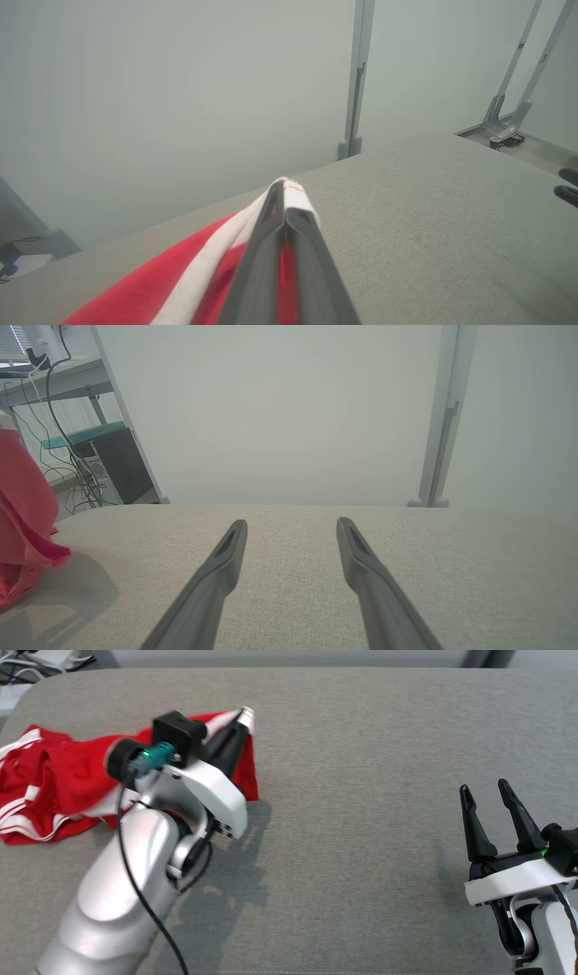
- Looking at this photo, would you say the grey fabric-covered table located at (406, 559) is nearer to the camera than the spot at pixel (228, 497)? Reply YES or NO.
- YES.
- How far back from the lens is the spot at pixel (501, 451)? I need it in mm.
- 557mm.
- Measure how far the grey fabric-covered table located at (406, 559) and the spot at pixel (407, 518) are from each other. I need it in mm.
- 115mm.
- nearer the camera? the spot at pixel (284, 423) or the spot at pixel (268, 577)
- The spot at pixel (268, 577).
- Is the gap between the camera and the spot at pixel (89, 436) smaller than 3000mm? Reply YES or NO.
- YES.
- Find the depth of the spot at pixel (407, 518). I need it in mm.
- 364mm.
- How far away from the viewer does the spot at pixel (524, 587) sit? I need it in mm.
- 221mm.
